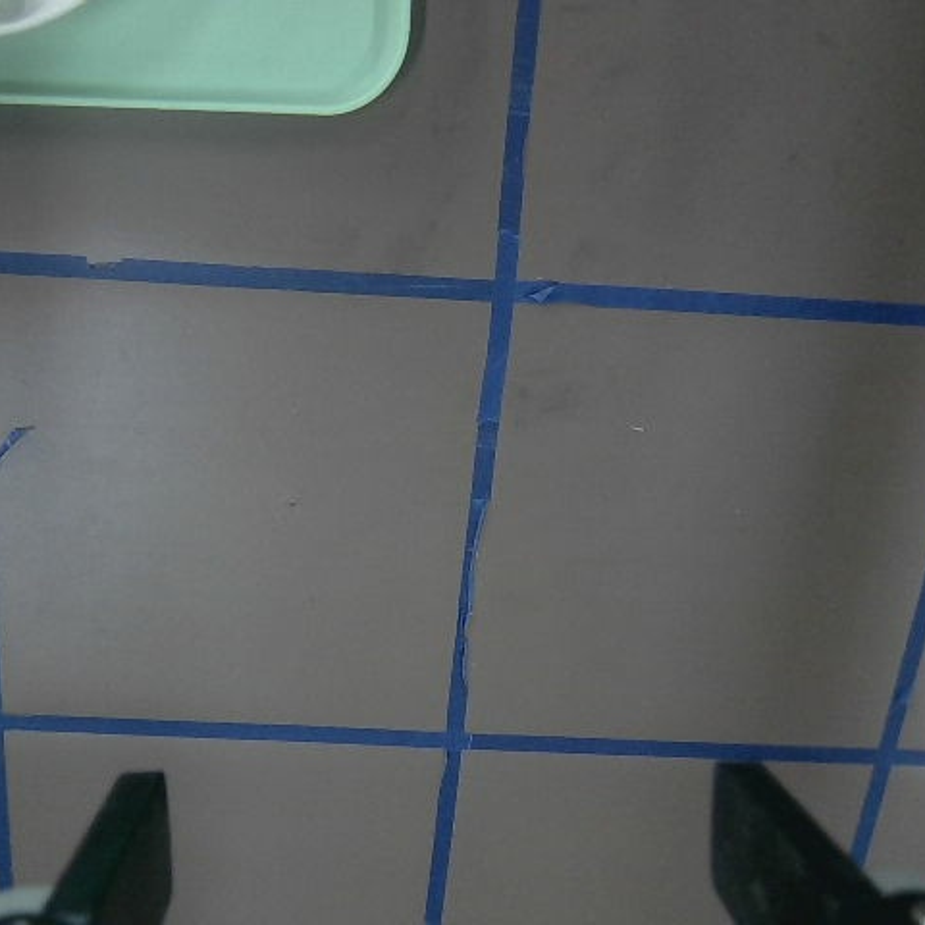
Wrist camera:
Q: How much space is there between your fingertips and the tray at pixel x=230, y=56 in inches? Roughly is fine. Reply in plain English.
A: Measured at the fingertips, my distance to the tray is 13 inches.
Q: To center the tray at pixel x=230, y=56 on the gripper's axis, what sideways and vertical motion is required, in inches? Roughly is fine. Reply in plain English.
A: The alignment correction needed for the tray at pixel x=230, y=56 in the gripper's own frame is 3 inches left and 8 inches up.
